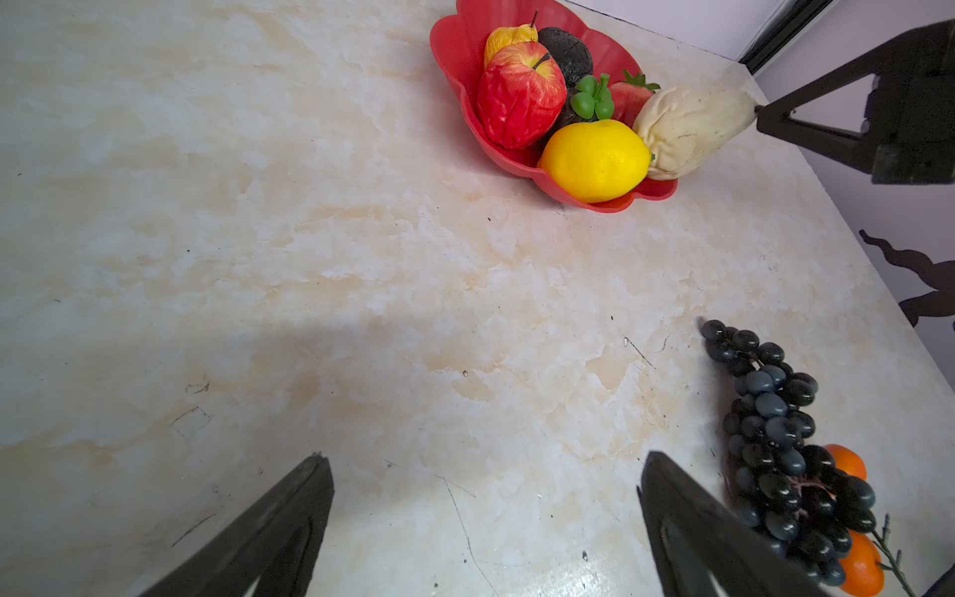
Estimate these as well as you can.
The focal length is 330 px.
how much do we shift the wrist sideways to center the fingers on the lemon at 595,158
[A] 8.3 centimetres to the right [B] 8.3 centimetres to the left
A
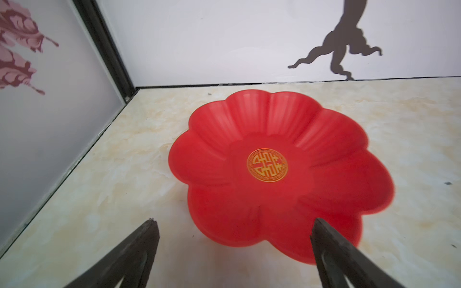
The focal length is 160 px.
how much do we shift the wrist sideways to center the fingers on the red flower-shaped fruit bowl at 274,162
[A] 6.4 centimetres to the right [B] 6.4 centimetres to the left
A
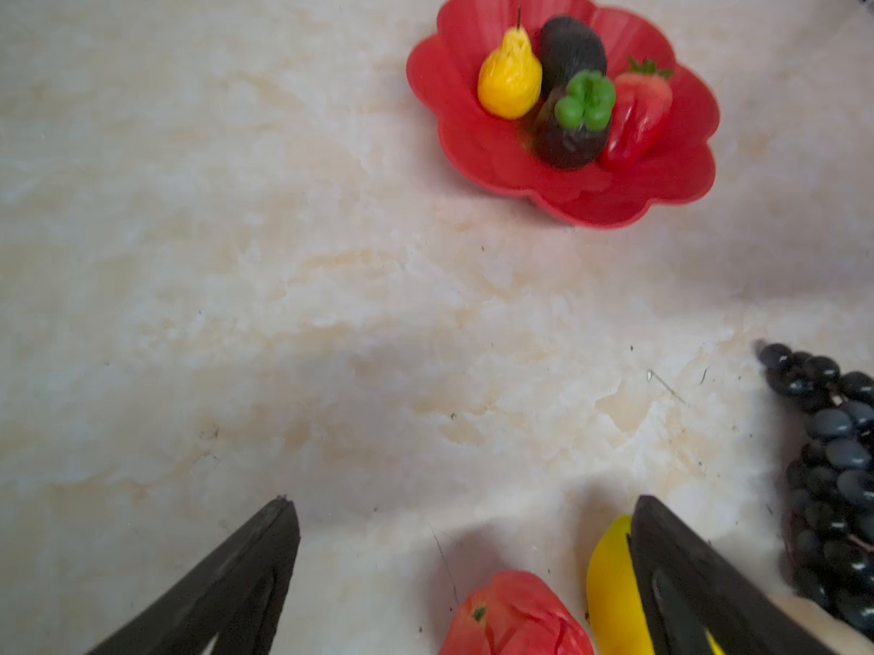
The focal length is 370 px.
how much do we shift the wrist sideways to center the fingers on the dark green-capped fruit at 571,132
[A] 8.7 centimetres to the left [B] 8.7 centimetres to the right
B
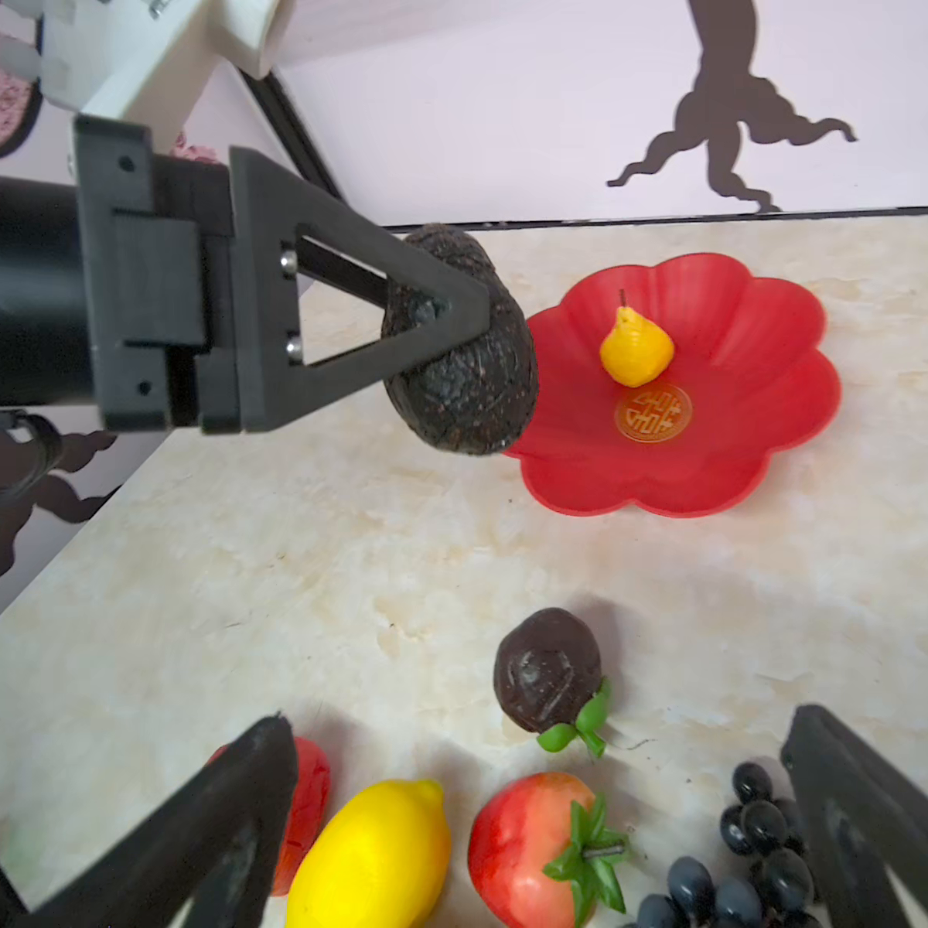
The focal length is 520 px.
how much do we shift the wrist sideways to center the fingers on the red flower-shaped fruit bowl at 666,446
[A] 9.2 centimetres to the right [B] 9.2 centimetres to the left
A
